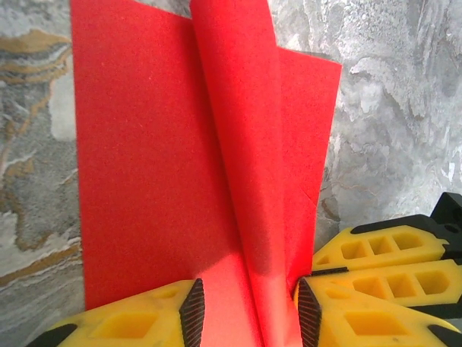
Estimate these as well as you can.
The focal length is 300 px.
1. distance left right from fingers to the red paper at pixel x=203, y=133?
1.4 cm left
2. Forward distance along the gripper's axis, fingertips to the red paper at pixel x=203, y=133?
1.2 cm
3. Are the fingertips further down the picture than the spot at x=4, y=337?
no
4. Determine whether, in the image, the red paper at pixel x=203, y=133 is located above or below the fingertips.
above
